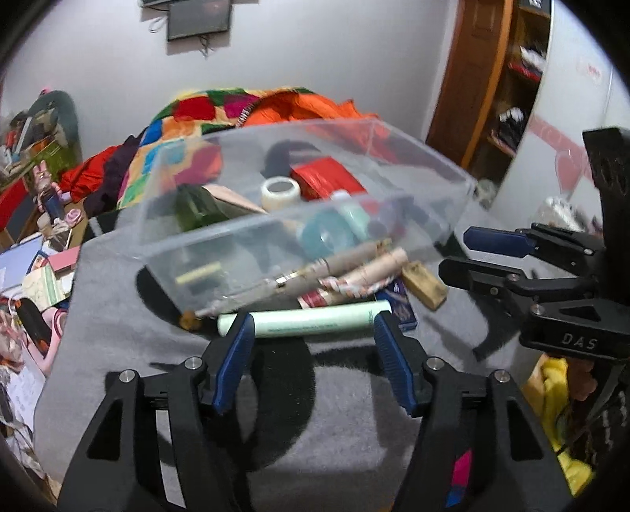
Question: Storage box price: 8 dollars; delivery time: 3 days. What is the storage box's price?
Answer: The storage box's price is 8 dollars.

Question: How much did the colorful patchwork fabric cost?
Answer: I can't tell its cost from the photo.

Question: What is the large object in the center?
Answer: It is a clear plastic bin with assorted items in it.

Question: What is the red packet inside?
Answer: The see-through plastic container

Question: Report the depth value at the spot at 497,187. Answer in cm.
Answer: 125.9 cm

